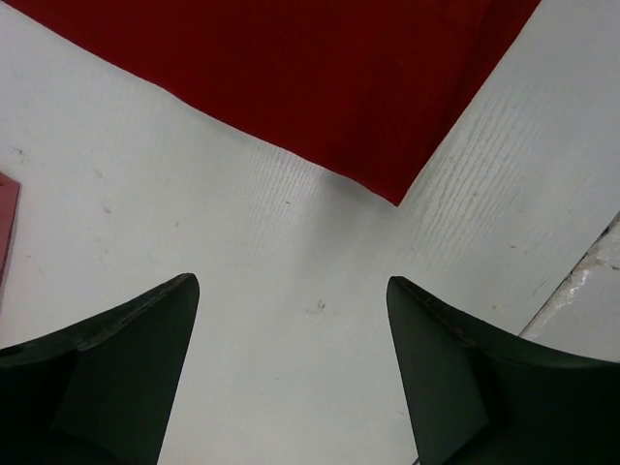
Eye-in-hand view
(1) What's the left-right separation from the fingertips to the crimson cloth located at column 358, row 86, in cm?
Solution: Best guess: 3.8 cm to the right.
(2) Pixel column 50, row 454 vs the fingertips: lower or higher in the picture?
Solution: Pixel column 50, row 454 is lower in the picture.
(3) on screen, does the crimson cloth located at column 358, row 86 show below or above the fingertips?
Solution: In the photo, the crimson cloth located at column 358, row 86 is above the fingertips.
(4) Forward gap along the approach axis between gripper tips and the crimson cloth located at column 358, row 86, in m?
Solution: 0.142 m ahead.
